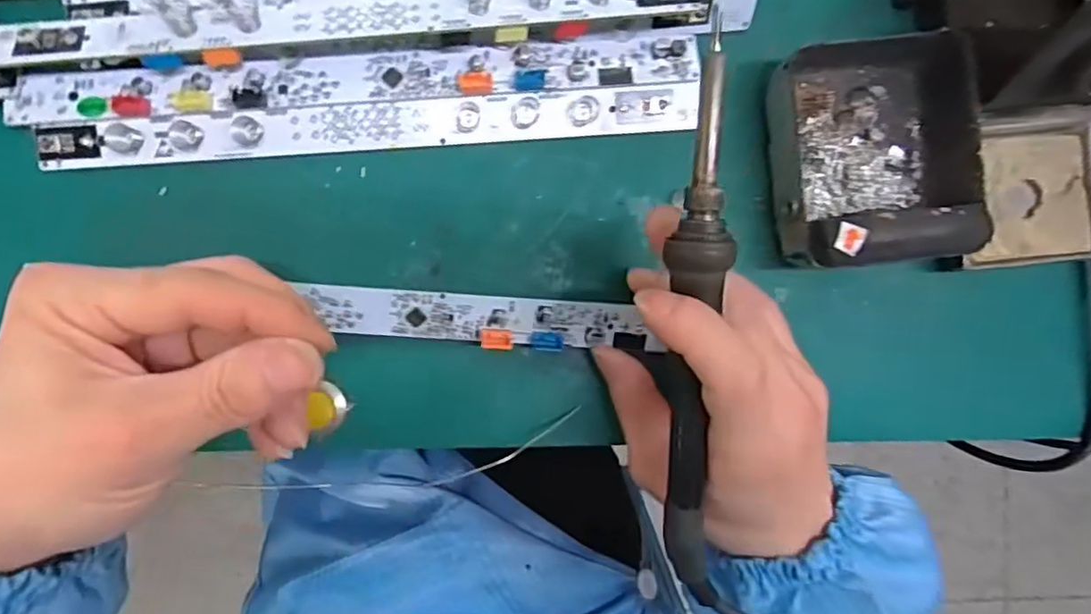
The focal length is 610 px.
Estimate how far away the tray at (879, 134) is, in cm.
26.3
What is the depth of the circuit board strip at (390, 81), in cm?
25.9
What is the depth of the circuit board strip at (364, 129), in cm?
26.3
